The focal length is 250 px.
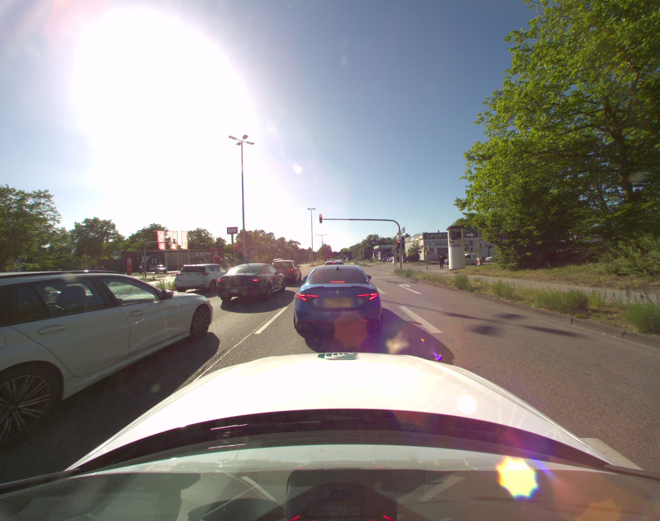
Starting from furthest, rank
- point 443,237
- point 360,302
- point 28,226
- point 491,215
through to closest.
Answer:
1. point 443,237
2. point 28,226
3. point 491,215
4. point 360,302

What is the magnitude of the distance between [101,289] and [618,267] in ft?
50.9

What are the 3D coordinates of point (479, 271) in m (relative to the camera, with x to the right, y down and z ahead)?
(10.15, 0.89, 17.30)

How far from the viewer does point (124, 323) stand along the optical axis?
10.3 feet

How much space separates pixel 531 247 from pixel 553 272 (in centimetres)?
264

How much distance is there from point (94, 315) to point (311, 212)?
60.3 meters

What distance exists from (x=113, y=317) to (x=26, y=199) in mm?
28958

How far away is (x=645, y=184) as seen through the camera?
10.7m

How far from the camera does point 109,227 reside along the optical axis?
78973 mm

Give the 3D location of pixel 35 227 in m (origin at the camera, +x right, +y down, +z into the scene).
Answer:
(-25.00, -2.59, 20.61)

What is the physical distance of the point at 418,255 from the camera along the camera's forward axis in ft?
178

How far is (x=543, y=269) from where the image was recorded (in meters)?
13.2

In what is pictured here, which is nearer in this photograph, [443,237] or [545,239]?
[545,239]

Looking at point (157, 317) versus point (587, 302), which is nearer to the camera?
point (157, 317)

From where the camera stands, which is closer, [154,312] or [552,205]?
[154,312]

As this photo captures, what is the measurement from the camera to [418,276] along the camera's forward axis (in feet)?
60.5

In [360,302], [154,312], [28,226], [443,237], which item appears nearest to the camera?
[154,312]

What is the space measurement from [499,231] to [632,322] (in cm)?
1215

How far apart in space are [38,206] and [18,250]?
3.78 m

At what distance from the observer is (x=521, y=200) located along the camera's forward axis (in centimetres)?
1384

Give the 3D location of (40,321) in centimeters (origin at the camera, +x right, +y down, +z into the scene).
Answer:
(-281, 60, 236)

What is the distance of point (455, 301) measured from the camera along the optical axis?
8874mm

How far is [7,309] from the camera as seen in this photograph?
7.01 ft
